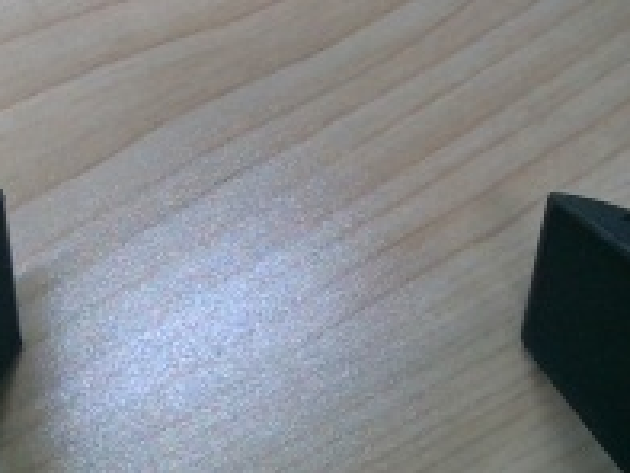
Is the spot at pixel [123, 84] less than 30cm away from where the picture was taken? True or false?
true

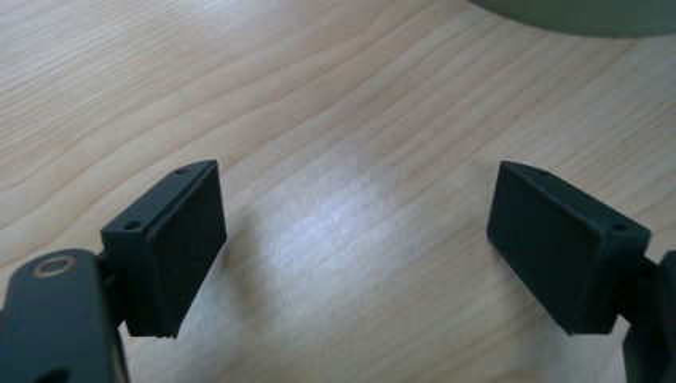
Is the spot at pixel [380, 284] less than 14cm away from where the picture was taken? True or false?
true

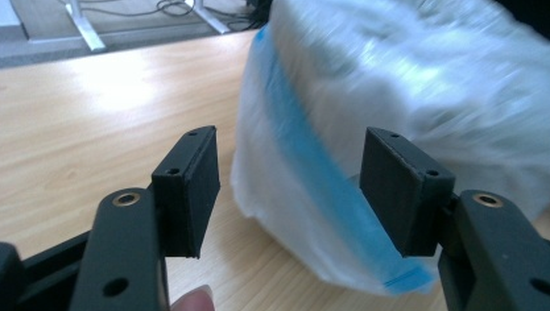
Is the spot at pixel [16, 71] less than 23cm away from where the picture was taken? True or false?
false

